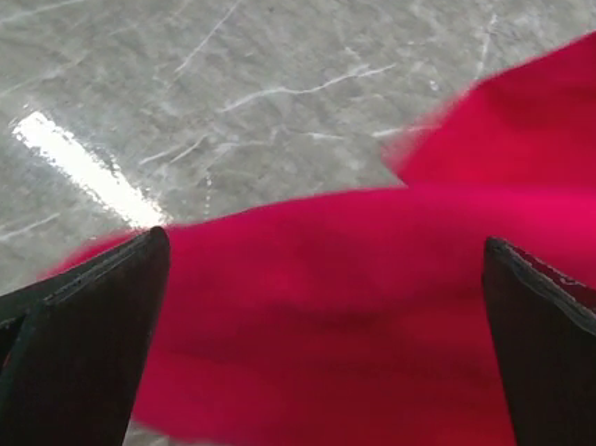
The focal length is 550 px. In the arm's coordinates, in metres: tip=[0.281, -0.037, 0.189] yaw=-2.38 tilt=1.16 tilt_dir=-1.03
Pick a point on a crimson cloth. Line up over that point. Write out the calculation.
Crimson cloth: at (261, 370)
Spot straight below the gripper: (192, 277)
Error right in the picture: about 0.039 m
Error up in the picture: about -0.049 m
Picture right, in the arm's axes = (cos(yaw), sin(yaw)) = (cos(-2.38), sin(-2.38)) = (-0.724, -0.690)
Picture up, in the arm's axes = (-sin(yaw), cos(yaw)) = (0.690, -0.724)
Move = error right * picture right + error up * picture up = 0.039 * (-0.724, -0.690) + (-0.049) * (0.690, -0.724) = (-0.062, 0.009) m
Target = tip + move = (0.281, -0.037) + (-0.062, 0.009) = (0.219, -0.028) m
Distance to move = sqrt((-0.062)^2 + 0.009^2) = 0.063 m
Lined up to begin with (within 0.02 m)? 0.063 >= 0.02, so no
